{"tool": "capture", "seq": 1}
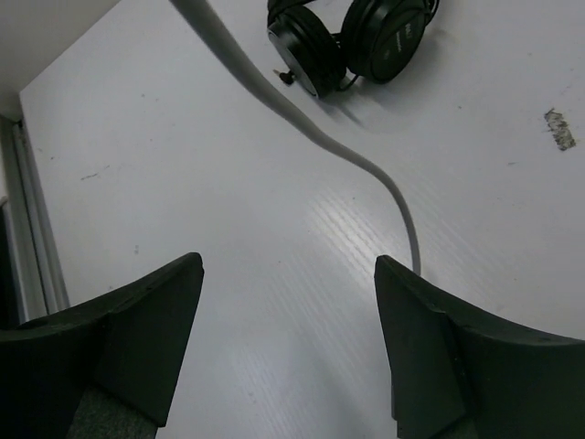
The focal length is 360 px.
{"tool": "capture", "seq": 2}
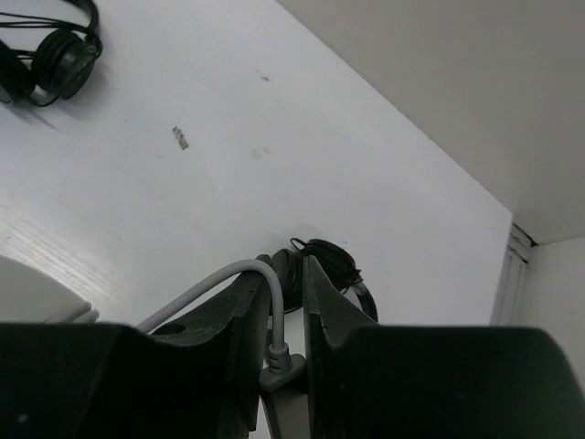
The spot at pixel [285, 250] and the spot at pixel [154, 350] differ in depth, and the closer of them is the spot at pixel [154, 350].
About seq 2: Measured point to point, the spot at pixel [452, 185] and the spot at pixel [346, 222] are twenty-five centimetres apart.
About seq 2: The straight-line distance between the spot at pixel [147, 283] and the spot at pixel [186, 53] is thirty-one centimetres.
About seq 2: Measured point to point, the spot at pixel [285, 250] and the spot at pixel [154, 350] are thirty-eight centimetres apart.
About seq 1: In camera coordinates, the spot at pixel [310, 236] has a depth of twenty-six centimetres.
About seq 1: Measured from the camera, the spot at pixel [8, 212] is forty-one centimetres away.
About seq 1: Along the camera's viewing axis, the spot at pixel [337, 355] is twenty-two centimetres out.
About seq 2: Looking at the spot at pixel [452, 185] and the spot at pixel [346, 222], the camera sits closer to the spot at pixel [346, 222].
